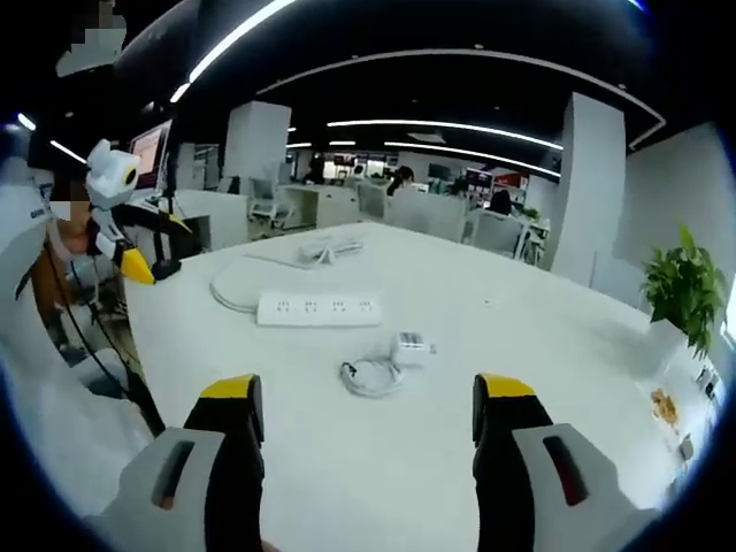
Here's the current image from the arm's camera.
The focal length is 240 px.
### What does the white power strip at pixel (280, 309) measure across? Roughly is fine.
2 inches

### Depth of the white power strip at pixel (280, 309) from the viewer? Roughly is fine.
15 inches

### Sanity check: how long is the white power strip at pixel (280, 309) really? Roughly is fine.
8 inches

